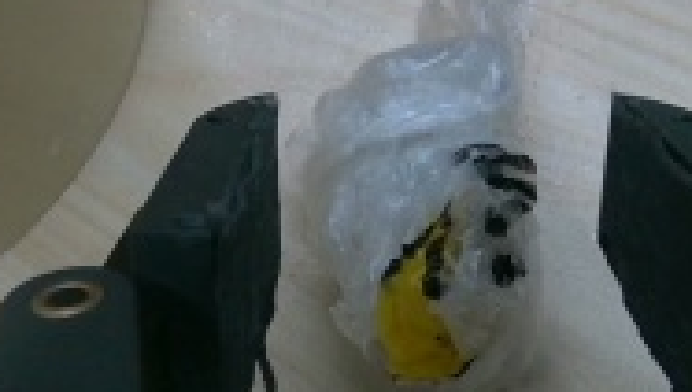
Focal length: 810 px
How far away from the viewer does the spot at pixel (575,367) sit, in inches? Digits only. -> 5.0
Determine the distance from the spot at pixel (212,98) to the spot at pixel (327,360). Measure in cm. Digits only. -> 5.2
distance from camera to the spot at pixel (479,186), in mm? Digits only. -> 105
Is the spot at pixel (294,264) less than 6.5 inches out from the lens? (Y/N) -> Y
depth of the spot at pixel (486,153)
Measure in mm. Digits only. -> 95
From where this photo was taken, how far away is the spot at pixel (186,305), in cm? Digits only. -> 7.2
